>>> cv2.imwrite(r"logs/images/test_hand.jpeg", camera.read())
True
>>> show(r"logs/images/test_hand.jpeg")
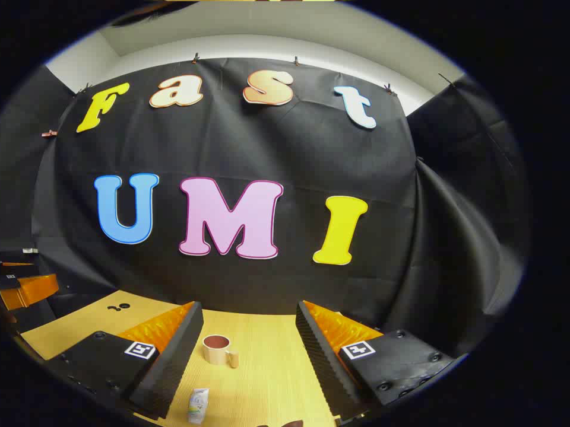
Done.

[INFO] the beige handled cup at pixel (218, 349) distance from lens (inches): 13.2
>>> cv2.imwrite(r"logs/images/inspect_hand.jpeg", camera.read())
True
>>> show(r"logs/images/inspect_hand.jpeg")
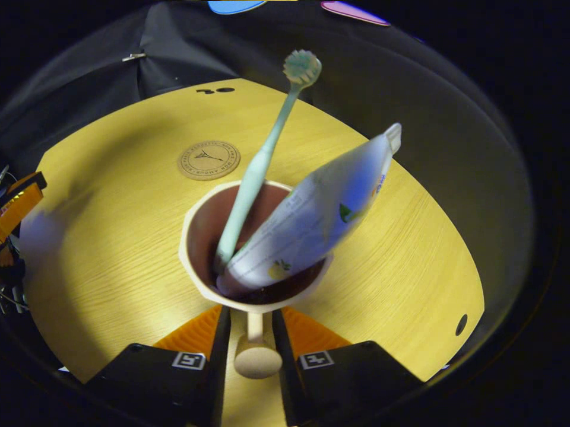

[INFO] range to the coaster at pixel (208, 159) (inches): 9.6
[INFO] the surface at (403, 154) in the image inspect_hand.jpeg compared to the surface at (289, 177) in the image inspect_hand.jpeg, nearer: surface at (289, 177) in the image inspect_hand.jpeg
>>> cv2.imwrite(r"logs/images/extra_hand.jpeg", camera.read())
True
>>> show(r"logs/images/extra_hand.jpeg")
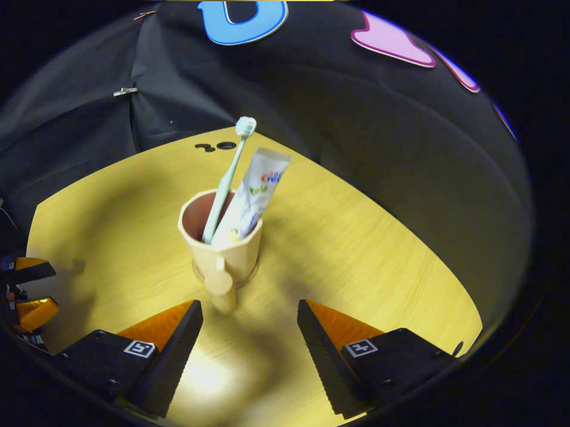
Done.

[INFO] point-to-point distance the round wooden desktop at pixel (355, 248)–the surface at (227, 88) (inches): 22.7
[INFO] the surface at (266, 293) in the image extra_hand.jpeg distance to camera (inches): 8.1
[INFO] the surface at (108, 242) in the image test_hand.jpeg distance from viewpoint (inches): 21.3
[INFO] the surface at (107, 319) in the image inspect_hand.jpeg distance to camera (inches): 3.9
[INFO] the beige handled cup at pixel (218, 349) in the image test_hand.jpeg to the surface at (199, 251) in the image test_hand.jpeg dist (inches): 15.4
